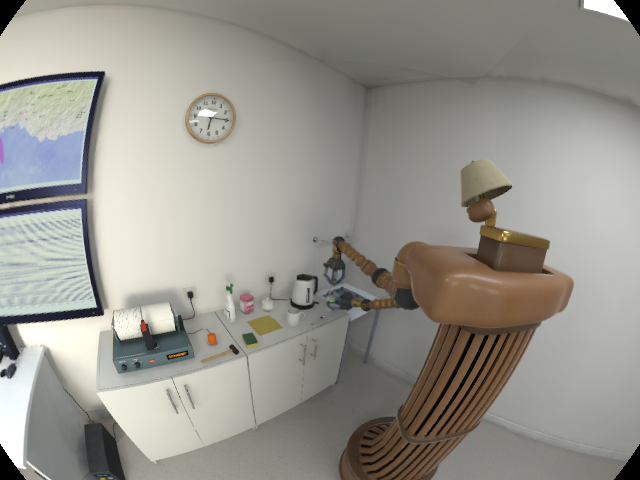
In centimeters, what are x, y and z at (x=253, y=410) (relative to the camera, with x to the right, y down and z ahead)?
(-42.6, 109.3, 113.9)

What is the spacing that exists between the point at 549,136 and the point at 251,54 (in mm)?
2033

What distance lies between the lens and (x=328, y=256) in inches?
79.61

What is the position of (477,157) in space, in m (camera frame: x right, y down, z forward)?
(1.115, -0.584, 1.278)

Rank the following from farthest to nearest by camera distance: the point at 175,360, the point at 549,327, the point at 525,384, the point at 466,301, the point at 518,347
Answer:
the point at 525,384
the point at 549,327
the point at 175,360
the point at 518,347
the point at 466,301

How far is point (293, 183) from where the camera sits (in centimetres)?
158.6

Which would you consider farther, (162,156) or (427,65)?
(427,65)

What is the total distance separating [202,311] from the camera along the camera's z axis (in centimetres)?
130.9

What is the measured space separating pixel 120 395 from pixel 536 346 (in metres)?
2.449

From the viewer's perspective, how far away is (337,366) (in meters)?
1.649

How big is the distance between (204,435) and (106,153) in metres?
1.655

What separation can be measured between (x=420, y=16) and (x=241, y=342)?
2.054m

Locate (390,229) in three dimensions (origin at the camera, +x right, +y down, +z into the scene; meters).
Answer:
(0.600, -0.089, 1.883)

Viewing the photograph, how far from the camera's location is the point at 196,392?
83.3 cm

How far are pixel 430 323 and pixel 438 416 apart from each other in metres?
1.243

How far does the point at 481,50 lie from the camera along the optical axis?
81.0cm

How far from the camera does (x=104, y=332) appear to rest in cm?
82.5

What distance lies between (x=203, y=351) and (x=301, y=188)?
1.253 metres

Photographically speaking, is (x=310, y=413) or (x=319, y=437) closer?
(x=319, y=437)

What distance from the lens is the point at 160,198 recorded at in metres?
1.002

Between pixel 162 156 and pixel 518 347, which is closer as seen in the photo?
pixel 518 347

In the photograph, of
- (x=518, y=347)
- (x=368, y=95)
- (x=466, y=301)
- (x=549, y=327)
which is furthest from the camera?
(x=368, y=95)

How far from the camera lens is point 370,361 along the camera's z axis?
6.875 ft
